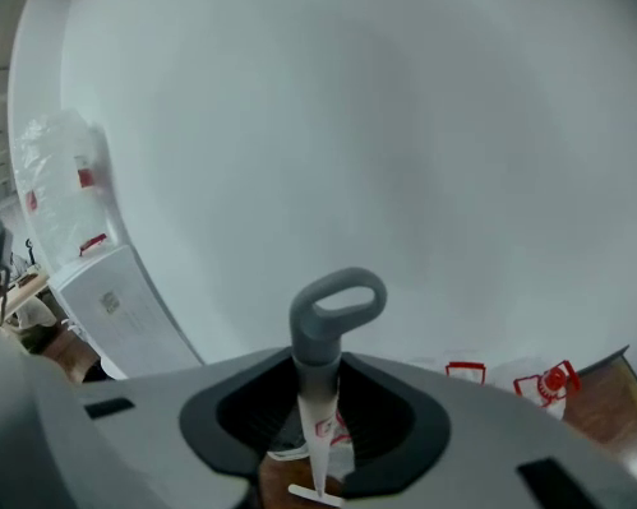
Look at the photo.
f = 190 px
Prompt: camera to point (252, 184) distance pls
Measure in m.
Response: 0.335 metres.

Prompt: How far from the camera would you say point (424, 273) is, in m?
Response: 0.342 metres.

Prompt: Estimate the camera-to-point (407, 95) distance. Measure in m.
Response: 0.218 metres.

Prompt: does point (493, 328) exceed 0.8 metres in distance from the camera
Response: No.

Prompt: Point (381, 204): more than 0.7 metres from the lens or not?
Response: No.

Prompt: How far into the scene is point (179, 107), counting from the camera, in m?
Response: 0.285 metres.

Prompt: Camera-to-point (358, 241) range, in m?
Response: 0.343 metres.

